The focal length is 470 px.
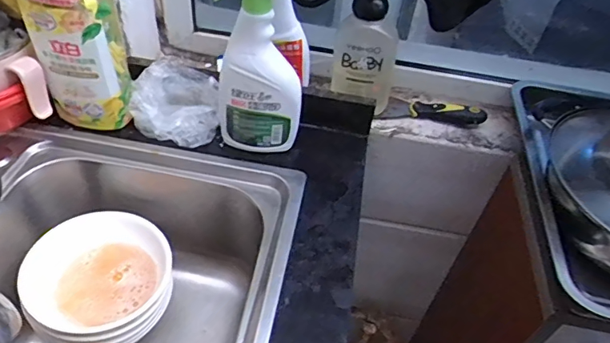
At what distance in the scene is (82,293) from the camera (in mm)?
572

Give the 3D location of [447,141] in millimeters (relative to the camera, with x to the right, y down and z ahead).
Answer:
(208, -44, 690)

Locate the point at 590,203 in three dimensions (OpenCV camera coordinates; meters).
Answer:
(0.345, 0.038, 0.573)

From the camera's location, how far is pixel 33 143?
1.990ft

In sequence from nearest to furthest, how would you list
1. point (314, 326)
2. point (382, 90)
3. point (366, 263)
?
point (314, 326)
point (382, 90)
point (366, 263)

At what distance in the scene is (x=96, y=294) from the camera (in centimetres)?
57.3

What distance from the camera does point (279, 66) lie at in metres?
0.546

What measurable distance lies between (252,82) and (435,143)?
0.295 metres

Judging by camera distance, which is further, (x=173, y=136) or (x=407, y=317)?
(x=407, y=317)

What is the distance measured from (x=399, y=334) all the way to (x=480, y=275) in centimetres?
35.4

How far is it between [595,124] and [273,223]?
43.3 centimetres

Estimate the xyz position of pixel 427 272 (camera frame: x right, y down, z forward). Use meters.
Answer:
(0.233, 0.193, 0.902)

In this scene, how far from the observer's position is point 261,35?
0.514 meters

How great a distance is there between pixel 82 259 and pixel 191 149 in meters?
0.196

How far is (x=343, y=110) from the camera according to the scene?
64.6 cm

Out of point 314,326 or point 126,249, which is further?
point 126,249

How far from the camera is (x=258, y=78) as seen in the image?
0.543 meters

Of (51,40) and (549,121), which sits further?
(549,121)

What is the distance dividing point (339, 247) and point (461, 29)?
1.278ft

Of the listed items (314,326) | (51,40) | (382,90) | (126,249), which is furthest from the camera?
(382,90)

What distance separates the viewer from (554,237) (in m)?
0.497

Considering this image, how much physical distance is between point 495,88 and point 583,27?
14.37 inches

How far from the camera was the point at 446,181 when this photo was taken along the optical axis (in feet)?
2.363
